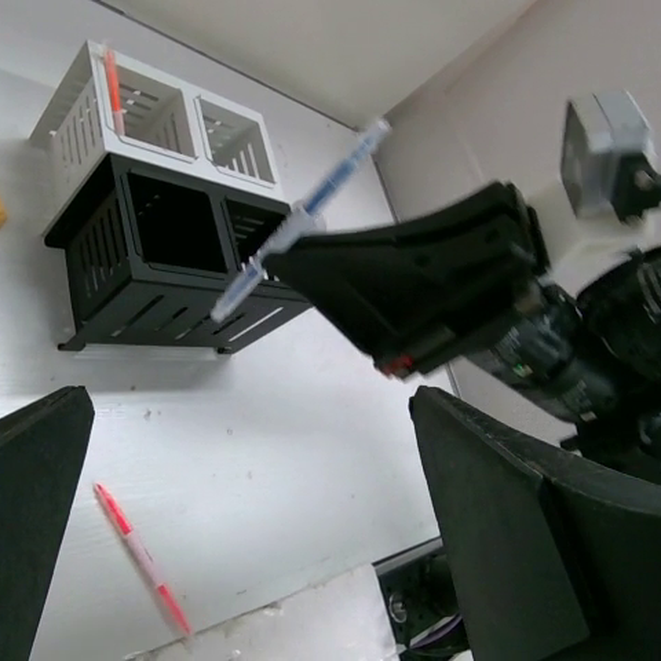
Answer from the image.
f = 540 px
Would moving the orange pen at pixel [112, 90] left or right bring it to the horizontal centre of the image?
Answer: right
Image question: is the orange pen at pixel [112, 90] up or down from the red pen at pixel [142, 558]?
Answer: up
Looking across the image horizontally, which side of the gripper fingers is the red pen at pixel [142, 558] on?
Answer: left
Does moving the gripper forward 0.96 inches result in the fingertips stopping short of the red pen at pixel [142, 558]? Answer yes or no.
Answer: yes
